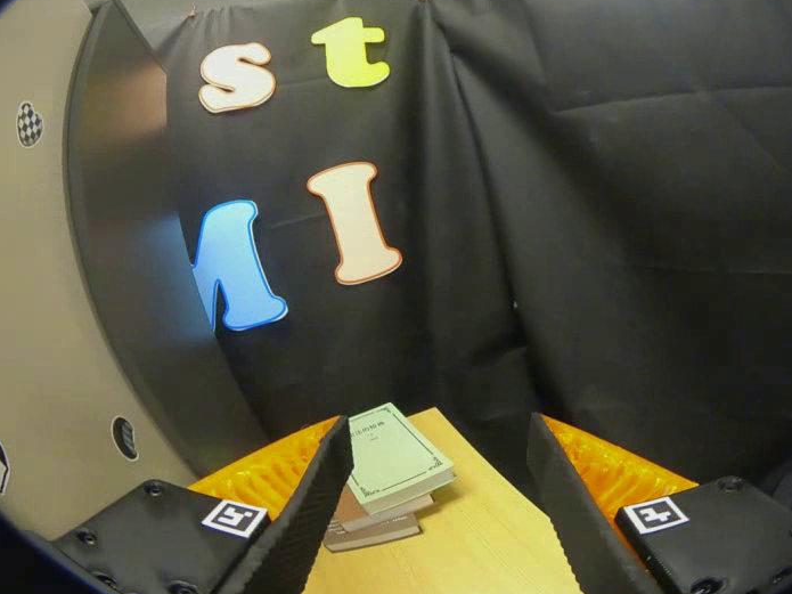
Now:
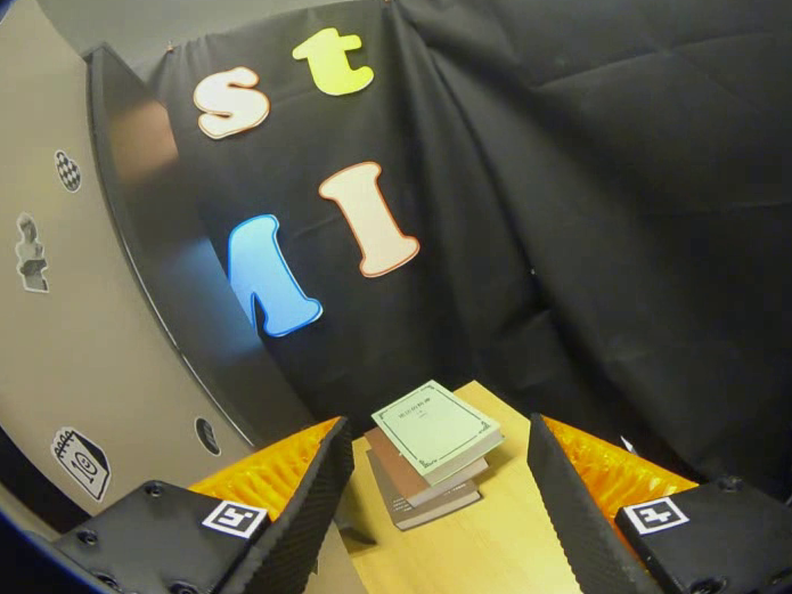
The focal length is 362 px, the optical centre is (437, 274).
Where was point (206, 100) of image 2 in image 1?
[213, 72]
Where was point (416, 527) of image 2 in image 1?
[347, 551]
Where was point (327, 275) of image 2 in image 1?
[299, 274]
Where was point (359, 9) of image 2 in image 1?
[390, 3]
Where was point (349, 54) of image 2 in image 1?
[369, 46]
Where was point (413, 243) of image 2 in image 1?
[395, 255]
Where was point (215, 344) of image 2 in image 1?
[161, 335]
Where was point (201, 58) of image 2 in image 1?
[219, 28]
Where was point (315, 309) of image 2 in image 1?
[279, 308]
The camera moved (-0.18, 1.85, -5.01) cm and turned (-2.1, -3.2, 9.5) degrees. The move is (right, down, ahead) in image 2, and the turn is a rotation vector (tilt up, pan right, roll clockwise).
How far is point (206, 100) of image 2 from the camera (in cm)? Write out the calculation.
In image 1: (213, 72)
Lens distortion: too large to triangulate
Estimated depth ≈ 66.5 cm
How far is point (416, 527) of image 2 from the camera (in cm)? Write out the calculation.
In image 1: (347, 551)
Lens distortion: too large to triangulate
Estimated depth ≈ 45.9 cm
